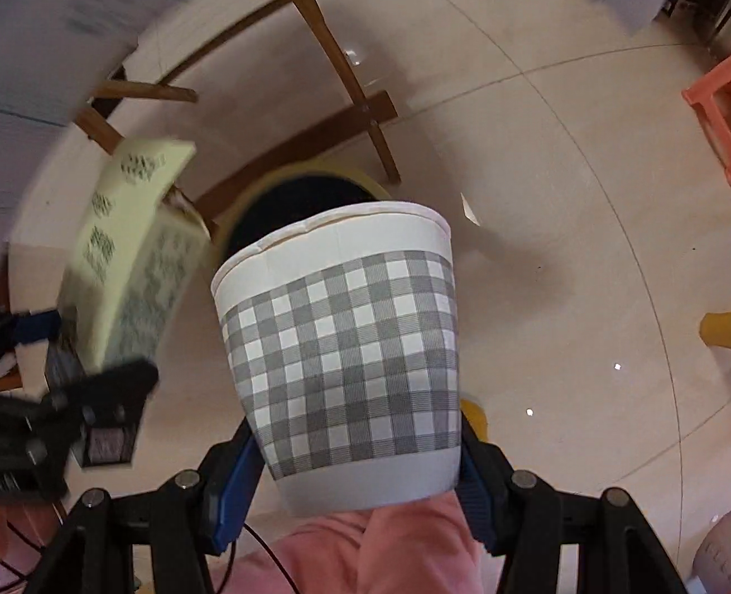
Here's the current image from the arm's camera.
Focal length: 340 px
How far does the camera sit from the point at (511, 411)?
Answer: 49.9 centimeters
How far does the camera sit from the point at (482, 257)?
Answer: 52.6 centimeters
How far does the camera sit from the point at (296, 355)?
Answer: 9.2 centimeters
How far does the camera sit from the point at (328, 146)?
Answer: 45.0 centimeters
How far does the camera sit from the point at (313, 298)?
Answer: 9.4 centimeters
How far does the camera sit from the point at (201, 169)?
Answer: 69.5 centimeters
